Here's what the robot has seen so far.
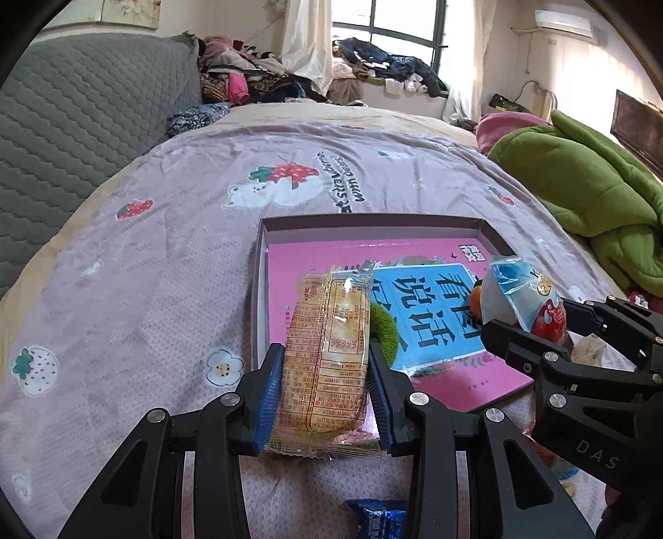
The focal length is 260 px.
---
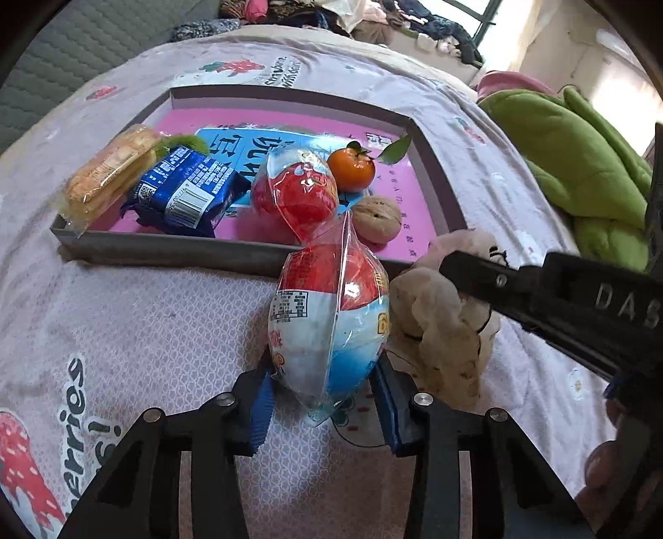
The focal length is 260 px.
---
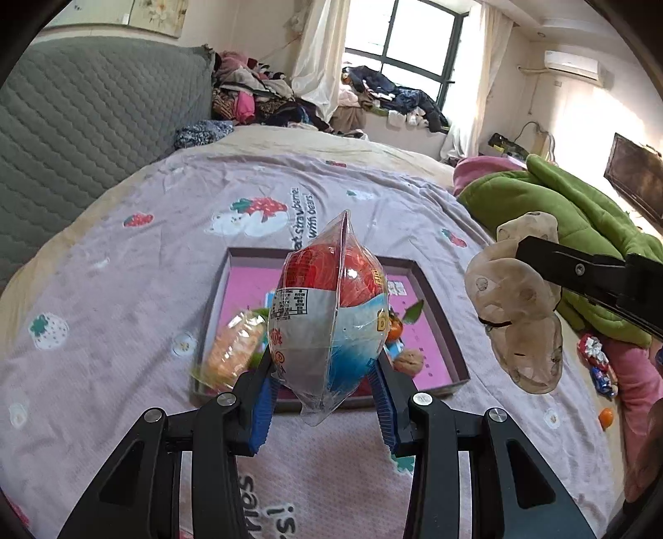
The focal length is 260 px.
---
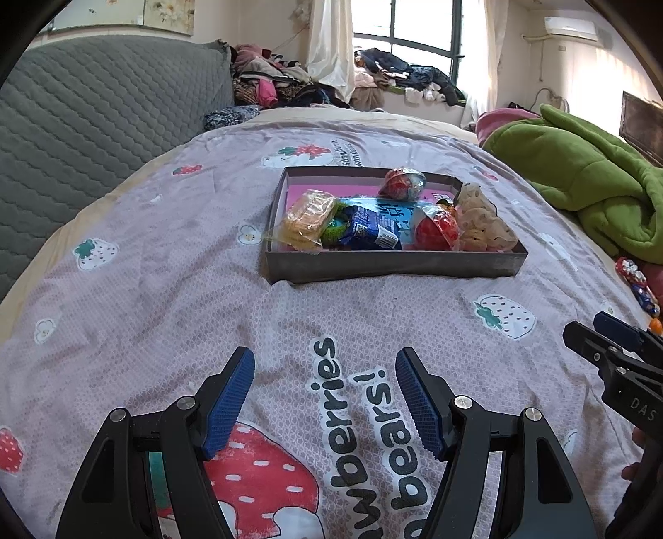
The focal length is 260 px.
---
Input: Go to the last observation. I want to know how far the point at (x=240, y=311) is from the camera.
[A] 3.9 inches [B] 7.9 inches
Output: [B] 7.9 inches
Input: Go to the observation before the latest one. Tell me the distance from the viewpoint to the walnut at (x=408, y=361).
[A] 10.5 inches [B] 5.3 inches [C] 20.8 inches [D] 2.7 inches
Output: [A] 10.5 inches
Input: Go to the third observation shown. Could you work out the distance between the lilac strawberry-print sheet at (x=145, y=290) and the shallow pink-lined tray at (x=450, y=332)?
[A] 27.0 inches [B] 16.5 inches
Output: [B] 16.5 inches
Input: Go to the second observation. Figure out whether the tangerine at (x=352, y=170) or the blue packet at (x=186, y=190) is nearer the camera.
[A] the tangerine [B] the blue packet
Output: [B] the blue packet
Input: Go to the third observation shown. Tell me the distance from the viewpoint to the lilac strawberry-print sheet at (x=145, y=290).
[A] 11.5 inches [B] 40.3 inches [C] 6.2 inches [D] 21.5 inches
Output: [A] 11.5 inches
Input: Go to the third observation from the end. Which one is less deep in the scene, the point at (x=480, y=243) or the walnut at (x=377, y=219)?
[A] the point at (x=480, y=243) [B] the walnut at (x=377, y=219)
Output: [A] the point at (x=480, y=243)
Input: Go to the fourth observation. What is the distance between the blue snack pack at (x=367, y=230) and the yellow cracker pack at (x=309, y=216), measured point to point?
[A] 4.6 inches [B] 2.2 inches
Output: [B] 2.2 inches
